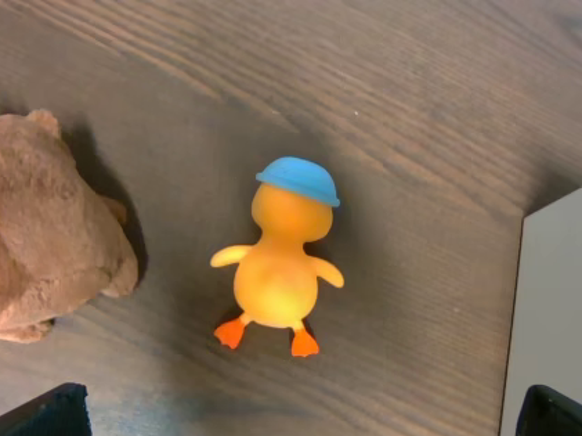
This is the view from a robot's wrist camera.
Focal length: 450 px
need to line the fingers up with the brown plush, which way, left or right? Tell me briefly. left
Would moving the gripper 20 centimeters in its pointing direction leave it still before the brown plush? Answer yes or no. No.
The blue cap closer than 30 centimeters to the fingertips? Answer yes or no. Yes.
